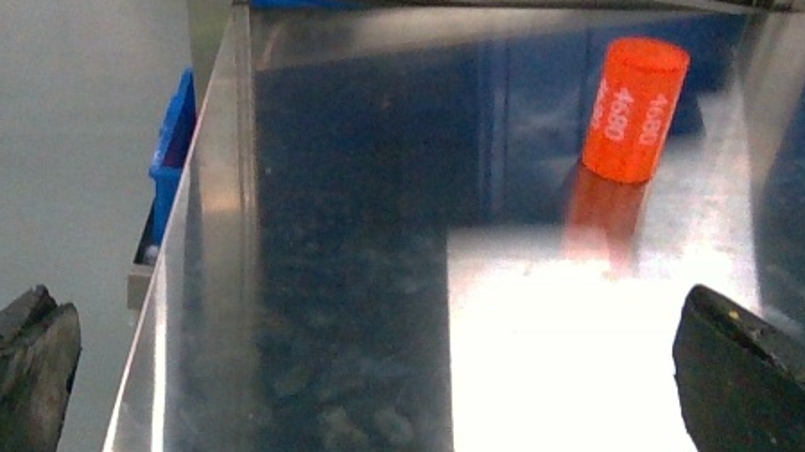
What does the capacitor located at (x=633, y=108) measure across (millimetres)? Somewhere near 47 millimetres.
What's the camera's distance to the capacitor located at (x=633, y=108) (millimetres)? Estimated at 439 millimetres.
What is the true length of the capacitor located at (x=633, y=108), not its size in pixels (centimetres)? That's around 9.5 centimetres.
